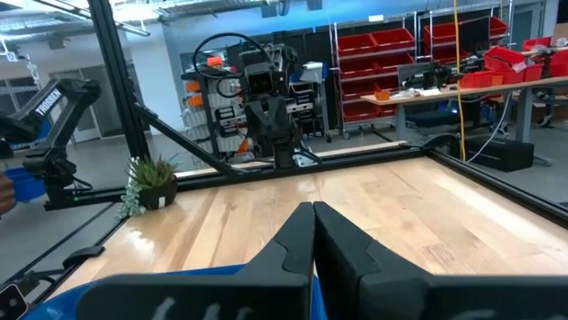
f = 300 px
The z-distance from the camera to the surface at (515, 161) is 9 feet.
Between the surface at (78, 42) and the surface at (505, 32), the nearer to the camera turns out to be the surface at (505, 32).
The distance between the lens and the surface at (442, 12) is 14 feet.
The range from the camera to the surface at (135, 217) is 2 feet.
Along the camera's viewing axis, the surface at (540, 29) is 14 feet out.
